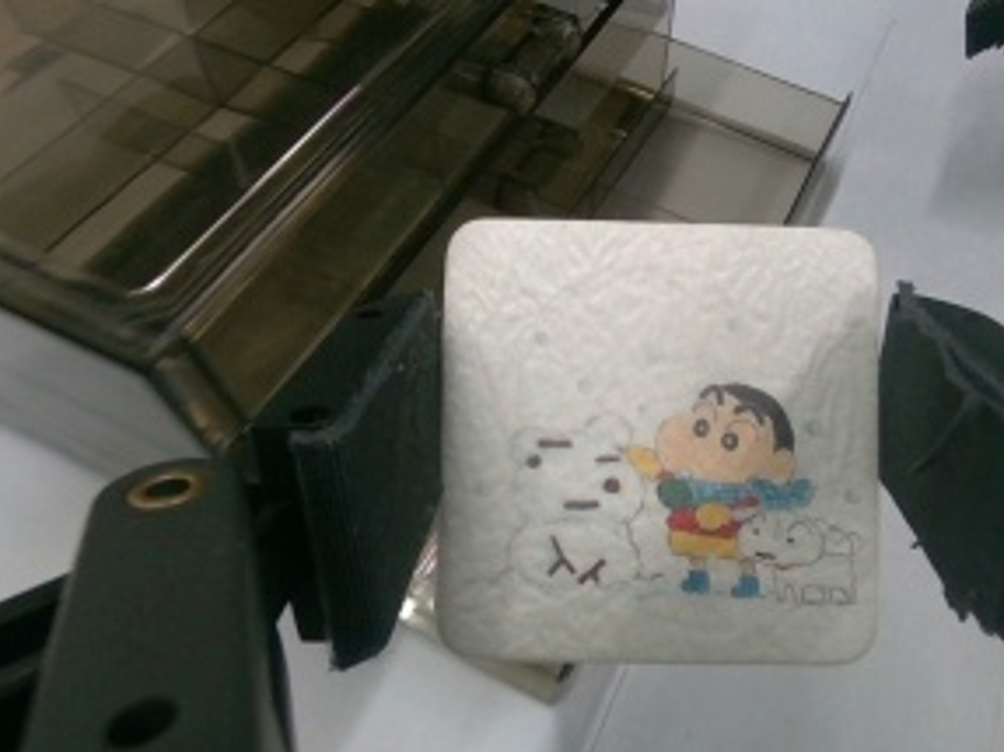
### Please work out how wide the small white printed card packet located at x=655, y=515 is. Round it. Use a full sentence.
Edge to edge, the small white printed card packet located at x=655, y=515 spans 2 inches.

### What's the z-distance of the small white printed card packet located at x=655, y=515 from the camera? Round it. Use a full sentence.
The z-distance from the camera to the small white printed card packet located at x=655, y=515 is 4 inches.

